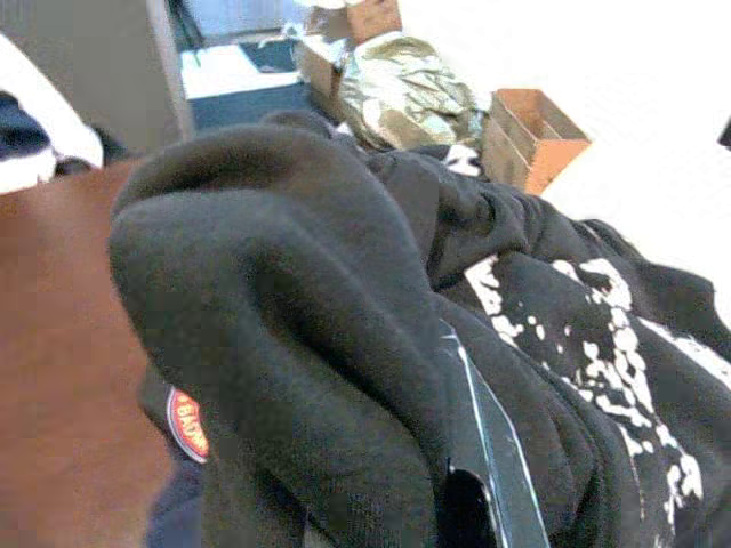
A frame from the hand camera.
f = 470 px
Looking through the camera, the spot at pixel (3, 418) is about 28.1 cm away.
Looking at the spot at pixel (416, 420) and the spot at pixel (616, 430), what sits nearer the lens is the spot at pixel (416, 420).
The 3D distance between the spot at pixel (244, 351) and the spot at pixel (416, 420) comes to 2.6 cm.
